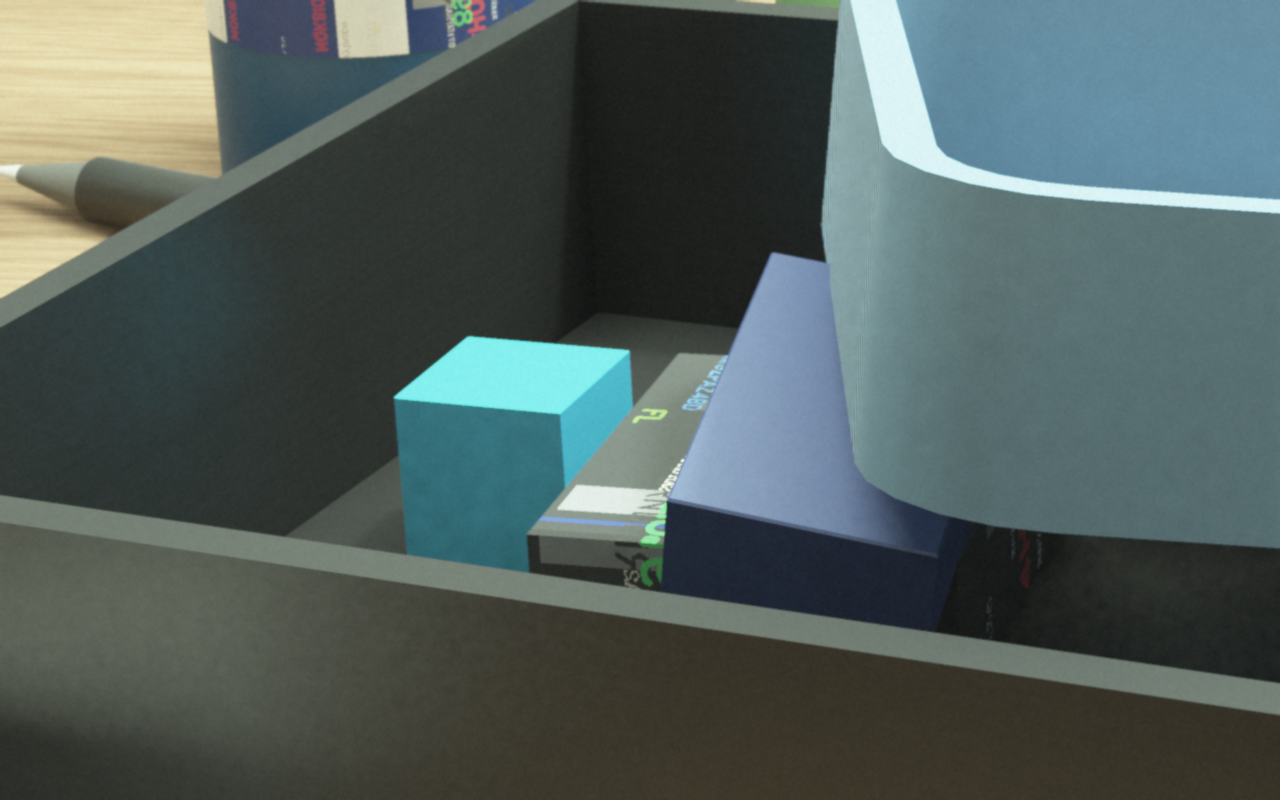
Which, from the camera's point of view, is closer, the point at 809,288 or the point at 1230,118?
the point at 809,288

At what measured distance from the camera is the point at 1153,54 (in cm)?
73.8

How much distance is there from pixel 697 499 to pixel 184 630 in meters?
0.096

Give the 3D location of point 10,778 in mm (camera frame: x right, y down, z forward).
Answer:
(-97, 58, 609)

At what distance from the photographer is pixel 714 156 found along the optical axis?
0.853m

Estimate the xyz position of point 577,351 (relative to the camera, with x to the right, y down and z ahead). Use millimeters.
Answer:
(-12, -9, 758)

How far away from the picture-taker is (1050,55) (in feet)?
2.424

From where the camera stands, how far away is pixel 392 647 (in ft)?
1.858

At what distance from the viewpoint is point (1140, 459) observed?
55.6 centimetres

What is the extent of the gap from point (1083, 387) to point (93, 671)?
156 millimetres

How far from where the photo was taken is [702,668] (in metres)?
0.543

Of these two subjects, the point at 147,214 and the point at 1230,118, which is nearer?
the point at 1230,118

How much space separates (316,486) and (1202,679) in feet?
0.968

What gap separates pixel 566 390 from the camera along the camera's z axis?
2.424 ft

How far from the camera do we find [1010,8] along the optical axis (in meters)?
0.736

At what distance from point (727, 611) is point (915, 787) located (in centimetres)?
3.6

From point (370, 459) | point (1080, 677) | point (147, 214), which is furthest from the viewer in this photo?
point (147, 214)

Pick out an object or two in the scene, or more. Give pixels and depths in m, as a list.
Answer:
- block [500, 442]: 0.735 m
